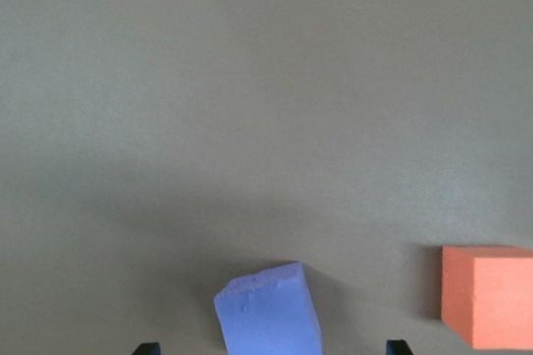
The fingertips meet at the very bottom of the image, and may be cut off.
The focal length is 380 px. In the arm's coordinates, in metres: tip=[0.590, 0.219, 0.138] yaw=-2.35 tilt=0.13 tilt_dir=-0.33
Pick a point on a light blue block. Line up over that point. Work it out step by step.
Light blue block: at (272, 334)
Going straight down, the gripper lands at: (289, 300)
Offset right in the image ~ -0.011 m
Offset up in the image ~ -0.022 m
Image right, in the arm's axes = (cos(yaw), sin(yaw)) = (cos(-2.35), sin(-2.35)) = (-0.703, -0.711)
Image up, in the arm's axes = (-sin(yaw), cos(yaw)) = (0.711, -0.703)
Move = offset right * image right + offset up * image up = -0.011 * (-0.703, -0.711) + (-0.022) * (0.711, -0.703) = (-0.008, 0.023) m
Target = tip + move = (0.590, 0.219) + (-0.008, 0.023) = (0.582, 0.242) m
Length of the move = sqrt((-0.008)**2 + 0.023**2) = 0.024 m
Lined up to begin with (within 0.02 m)? 0.024 >= 0.02, so no
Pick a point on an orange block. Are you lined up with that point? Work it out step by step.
Orange block: at (505, 294)
Going straight down, the gripper lands at: (289, 300)
Offset right in the image ~ 0.139 m
Offset up in the image ~ 0.002 m
Image right, in the arm's axes = (cos(yaw), sin(yaw)) = (cos(-2.35), sin(-2.35)) = (-0.703, -0.711)
Image up, in the arm's axes = (-sin(yaw), cos(yaw)) = (0.711, -0.703)
Move = offset right * image right + offset up * image up = 0.139 * (-0.703, -0.711) + 0.002 * (0.711, -0.703) = (-0.096, -0.100) m
Target = tip + move = (0.590, 0.219) + (-0.096, -0.100) = (0.494, 0.119) m
Length of the move = sqrt((-0.096)**2 + (-0.100)**2) = 0.139 m
Lined up (within 0.02 m)? 0.139 >= 0.02, so no
